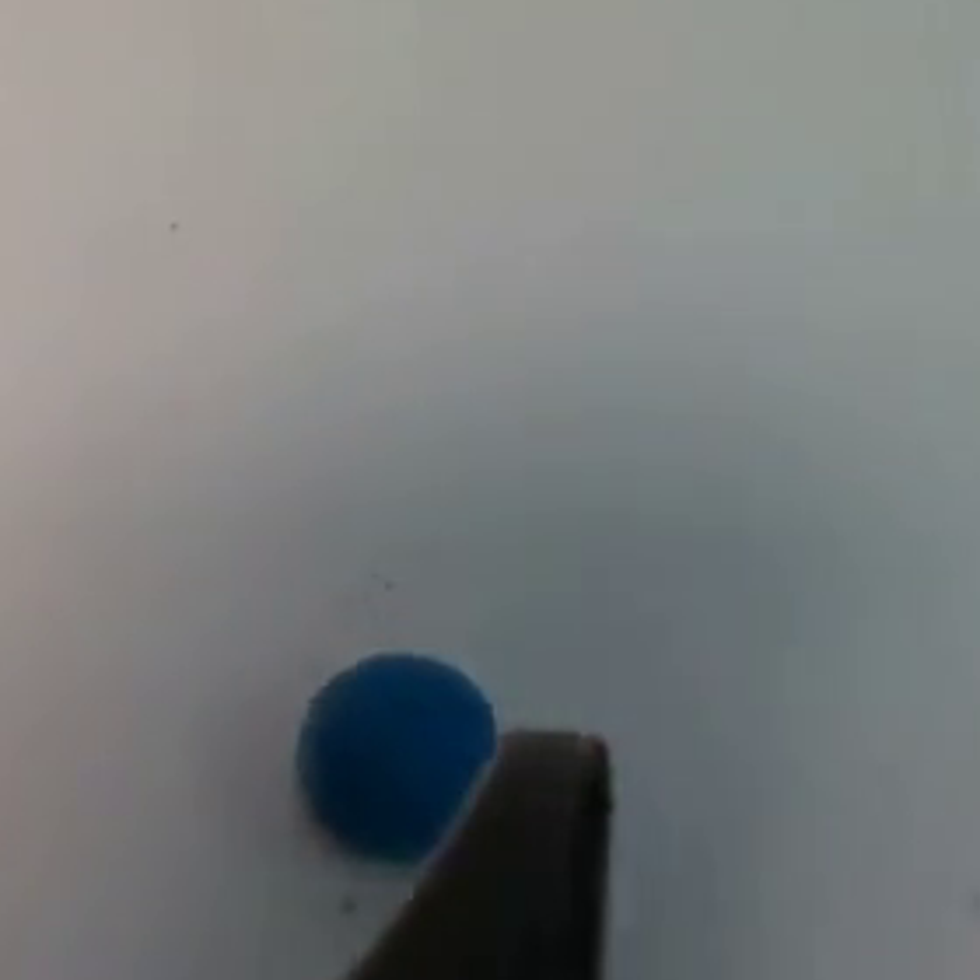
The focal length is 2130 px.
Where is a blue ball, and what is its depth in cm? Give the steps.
Location: (400, 736)
Endpoints: (336, 837), (441, 663)
Size in pixels = sqrt((441 - 336)^2 + (837 - 663)^2) = 203 px
Actual size ≈ 4.3 cm
Distance from the camera = focal length * actual size / size in pixels = 2130 * 4.3 / 203 = 45.1 cm
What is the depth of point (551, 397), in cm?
55.6
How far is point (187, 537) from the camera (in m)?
0.54
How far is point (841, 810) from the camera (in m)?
0.49
